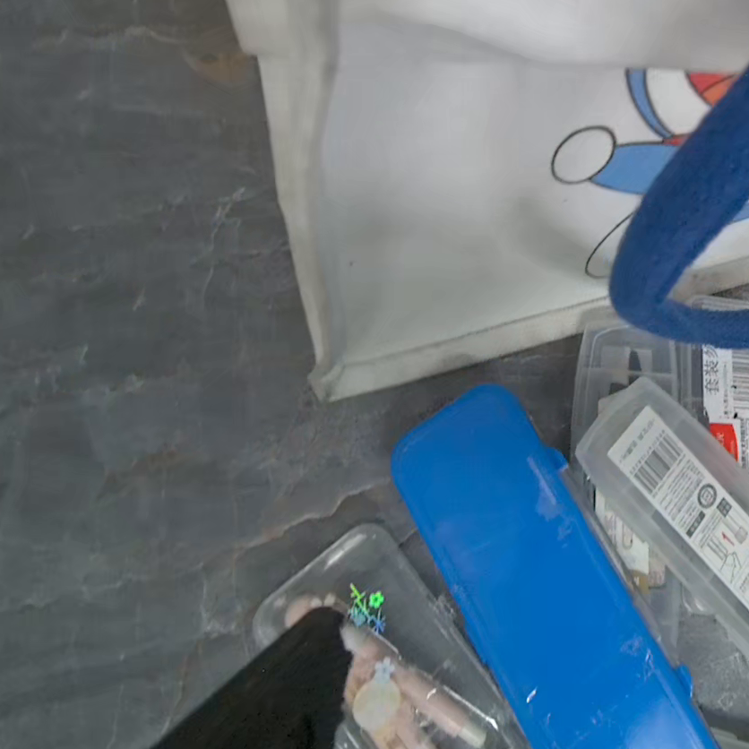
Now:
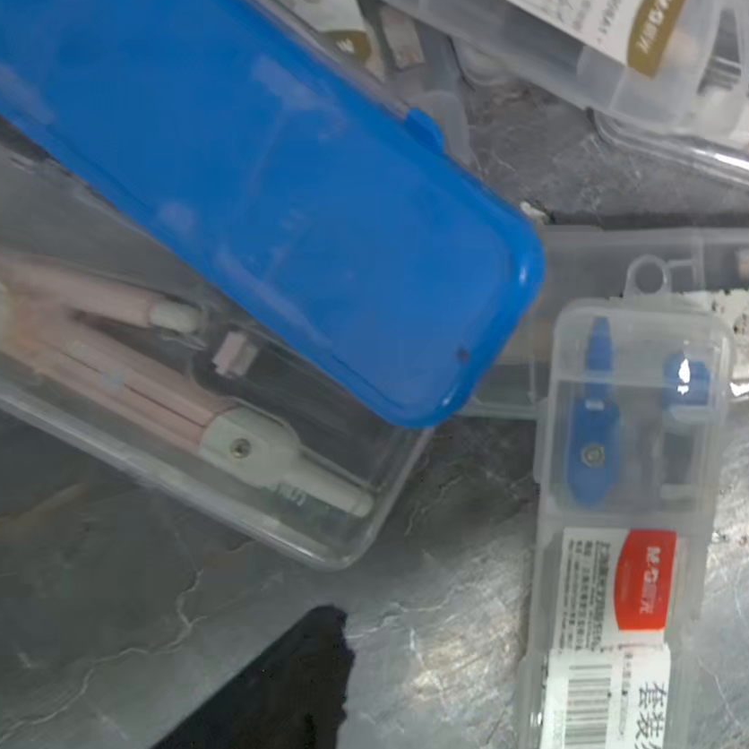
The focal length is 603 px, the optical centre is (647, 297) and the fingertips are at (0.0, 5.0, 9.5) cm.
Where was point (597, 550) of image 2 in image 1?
out of view
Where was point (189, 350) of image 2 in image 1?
out of view
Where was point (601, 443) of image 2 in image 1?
out of view
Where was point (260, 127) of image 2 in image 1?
[599, 658]
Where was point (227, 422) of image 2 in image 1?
out of view
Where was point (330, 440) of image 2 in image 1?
out of view
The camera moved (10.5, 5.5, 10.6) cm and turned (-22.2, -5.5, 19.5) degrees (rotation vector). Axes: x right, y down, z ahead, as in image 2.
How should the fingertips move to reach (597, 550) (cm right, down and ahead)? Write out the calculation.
Match in image 1: out of view, so can't triangulate
Estimated depth ≈ 13.6 cm
Right of the camera ≈ -1.1 cm
Down from the camera ≈ 5.4 cm
From the fingertips = (right, down, depth) - fingertips = (-1.1, 5.4, 13.6) - (0.0, 5.0, 9.5) = (-1.1, 0.4, 4.1) cm
Between the fingers? no
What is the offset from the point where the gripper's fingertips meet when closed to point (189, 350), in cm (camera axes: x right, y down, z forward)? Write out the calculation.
Match in image 1: out of view, so can't triangulate
Estimated depth ≈ 13.4 cm
Right of the camera = (x - centre x) * depth / focal length = (189 - 647) * 13.4 / 603 = -10.2 cm
Down from the camera = (y - centre y) * depth / focal length = (350 - 297) * 13.4 / 603 = 1.2 cm
From the fingertips = (right, down, depth) - fingertips = (-10.2, 1.2, 13.4) - (0.0, 5.0, 9.5) = (-10.2, -3.8, 3.9) cm
Between the fingers? no
